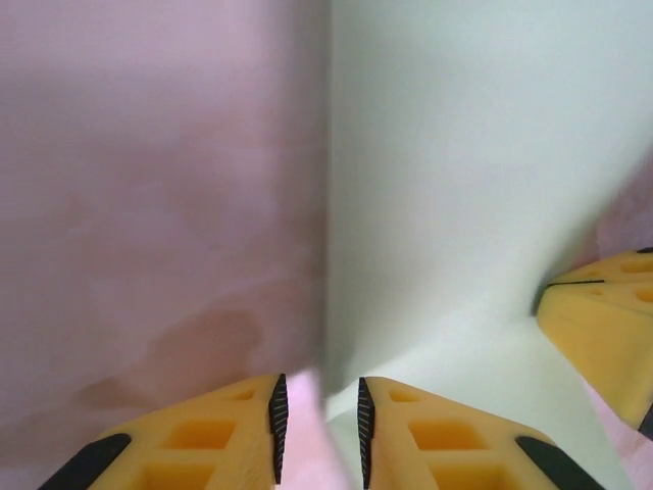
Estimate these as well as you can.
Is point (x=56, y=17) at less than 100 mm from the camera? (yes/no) Yes.
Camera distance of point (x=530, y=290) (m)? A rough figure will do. Approx. 0.13 m.
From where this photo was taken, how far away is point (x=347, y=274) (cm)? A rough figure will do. Approx. 10 cm.
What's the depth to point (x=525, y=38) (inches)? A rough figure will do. Approx. 4 in.
